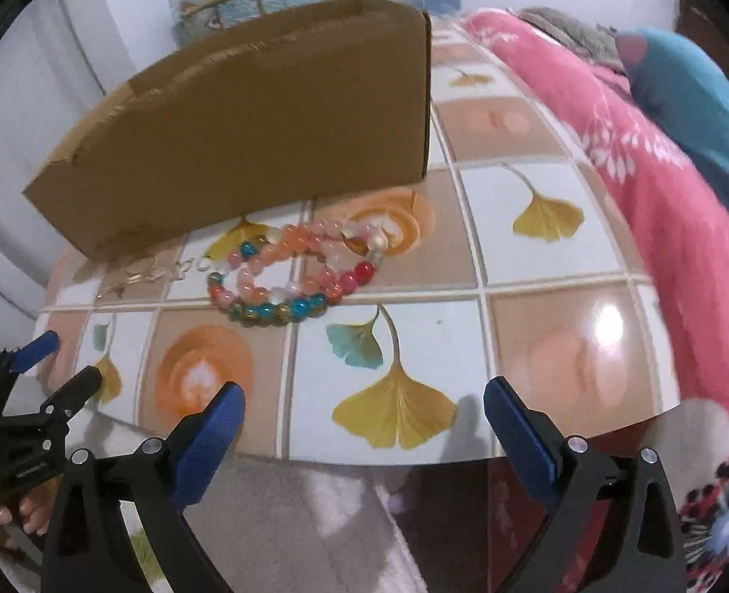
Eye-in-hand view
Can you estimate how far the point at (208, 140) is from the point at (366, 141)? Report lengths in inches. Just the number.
3.5
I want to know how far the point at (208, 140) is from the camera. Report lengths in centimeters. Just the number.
13.0
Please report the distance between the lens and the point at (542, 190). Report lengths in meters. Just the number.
0.160
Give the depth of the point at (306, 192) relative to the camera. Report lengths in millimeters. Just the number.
180
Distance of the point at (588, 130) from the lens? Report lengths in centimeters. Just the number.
20.3
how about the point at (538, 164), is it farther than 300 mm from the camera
No.
